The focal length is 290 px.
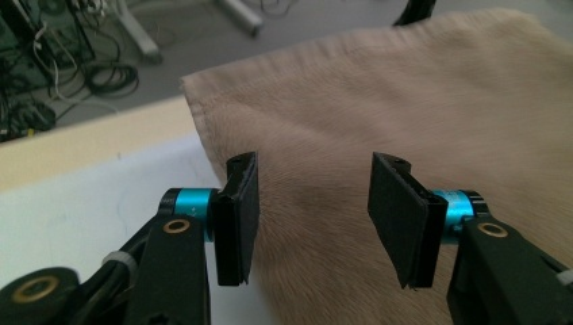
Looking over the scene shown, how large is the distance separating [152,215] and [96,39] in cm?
161.6

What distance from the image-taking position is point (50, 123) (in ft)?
3.633

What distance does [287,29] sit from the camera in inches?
65.42

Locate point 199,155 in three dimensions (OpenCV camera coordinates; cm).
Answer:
(-8.7, -0.8, 29.1)

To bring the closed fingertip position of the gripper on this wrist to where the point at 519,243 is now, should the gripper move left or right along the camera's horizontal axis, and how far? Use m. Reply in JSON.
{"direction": "right", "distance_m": 0.043}

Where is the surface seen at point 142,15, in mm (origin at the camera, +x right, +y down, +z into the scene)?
(-801, -816, 1617)

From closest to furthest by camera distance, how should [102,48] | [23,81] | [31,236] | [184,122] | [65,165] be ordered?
[31,236] < [65,165] < [184,122] < [23,81] < [102,48]

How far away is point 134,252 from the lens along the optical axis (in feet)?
0.232

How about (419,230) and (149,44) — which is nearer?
(419,230)

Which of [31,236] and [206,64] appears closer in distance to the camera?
[31,236]

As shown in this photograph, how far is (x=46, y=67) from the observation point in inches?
47.81

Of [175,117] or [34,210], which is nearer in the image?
[34,210]

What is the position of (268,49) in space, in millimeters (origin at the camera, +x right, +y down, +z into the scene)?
(-96, -590, 1528)

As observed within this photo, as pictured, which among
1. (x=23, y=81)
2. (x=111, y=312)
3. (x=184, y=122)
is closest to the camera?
(x=111, y=312)

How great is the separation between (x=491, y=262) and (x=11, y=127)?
4.713 ft

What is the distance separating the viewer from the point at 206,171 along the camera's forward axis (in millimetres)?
280

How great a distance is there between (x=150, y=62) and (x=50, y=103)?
44.0cm

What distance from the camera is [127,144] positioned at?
0.962ft

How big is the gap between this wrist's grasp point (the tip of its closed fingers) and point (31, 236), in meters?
0.241

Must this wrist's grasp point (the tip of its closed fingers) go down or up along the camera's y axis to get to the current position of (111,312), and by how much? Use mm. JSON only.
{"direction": "down", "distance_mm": 23}

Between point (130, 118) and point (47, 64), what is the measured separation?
1281 mm

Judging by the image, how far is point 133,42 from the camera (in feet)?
4.800

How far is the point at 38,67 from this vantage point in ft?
3.921

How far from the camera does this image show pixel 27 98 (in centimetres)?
117.0

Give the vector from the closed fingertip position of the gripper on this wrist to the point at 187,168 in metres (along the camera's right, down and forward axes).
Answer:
(-0.104, -0.002, 0.166)

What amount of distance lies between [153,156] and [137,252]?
0.768 ft

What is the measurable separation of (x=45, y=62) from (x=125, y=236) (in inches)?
55.09
